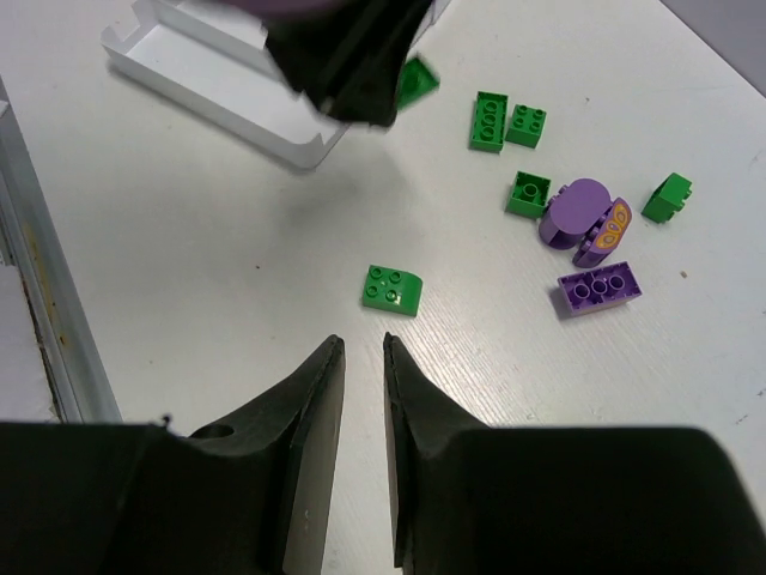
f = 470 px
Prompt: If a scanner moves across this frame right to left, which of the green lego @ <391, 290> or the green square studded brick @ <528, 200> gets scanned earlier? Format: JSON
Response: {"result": "the green square studded brick"}

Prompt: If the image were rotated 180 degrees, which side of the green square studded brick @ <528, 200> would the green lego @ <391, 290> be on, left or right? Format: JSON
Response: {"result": "right"}

